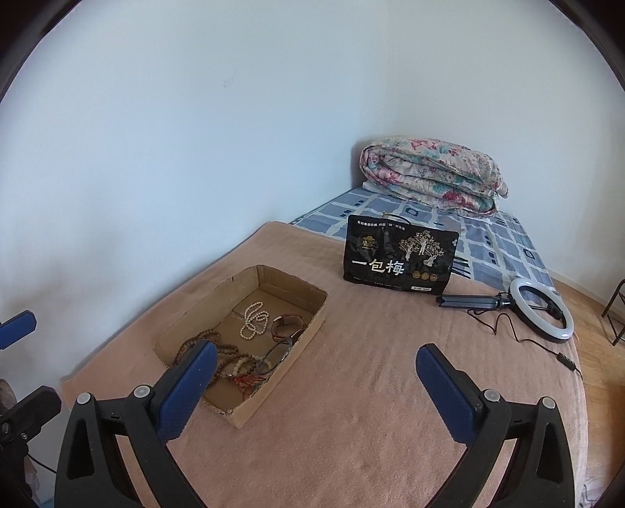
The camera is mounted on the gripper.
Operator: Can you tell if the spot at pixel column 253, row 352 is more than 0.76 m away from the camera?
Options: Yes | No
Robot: No
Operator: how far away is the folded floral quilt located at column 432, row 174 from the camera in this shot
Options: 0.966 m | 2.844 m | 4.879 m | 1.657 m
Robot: 0.966 m
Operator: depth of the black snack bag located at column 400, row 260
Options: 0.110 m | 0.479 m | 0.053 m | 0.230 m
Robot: 0.479 m
